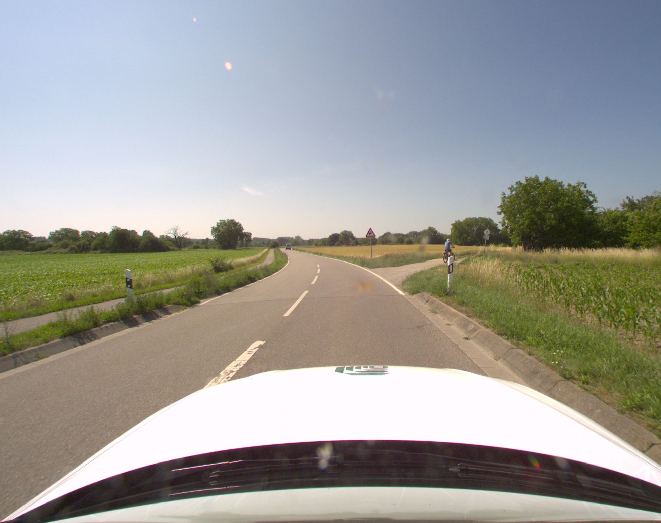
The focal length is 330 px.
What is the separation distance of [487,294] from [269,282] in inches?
415

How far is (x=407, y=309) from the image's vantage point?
7.57m

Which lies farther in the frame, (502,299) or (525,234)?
(525,234)

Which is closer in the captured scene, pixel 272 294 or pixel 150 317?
pixel 150 317

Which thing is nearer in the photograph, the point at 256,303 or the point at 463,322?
the point at 463,322

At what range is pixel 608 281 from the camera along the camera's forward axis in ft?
38.8

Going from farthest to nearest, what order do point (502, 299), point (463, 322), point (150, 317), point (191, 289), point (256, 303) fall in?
point (191, 289) → point (256, 303) → point (150, 317) → point (502, 299) → point (463, 322)

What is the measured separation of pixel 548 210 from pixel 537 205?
149cm

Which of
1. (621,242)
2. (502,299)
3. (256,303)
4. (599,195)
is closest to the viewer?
(502,299)

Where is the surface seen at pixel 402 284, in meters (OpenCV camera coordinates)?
(2.61, 0.81, 11.61)

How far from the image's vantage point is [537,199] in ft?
132

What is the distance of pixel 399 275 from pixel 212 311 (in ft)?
28.8

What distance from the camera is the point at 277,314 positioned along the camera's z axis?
7675 mm

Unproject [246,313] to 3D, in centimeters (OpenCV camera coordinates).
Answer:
(-199, 122, 814)

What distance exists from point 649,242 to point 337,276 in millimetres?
25046

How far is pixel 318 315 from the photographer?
24.0ft

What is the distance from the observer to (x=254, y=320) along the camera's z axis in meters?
7.18

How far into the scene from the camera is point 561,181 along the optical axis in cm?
4005

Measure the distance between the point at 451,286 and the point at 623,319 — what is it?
4.04m

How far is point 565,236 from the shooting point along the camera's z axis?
39.3m

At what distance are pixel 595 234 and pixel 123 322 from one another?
158ft

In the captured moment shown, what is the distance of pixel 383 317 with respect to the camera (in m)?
6.79

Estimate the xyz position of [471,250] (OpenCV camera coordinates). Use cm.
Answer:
(1730, -133, 3850)
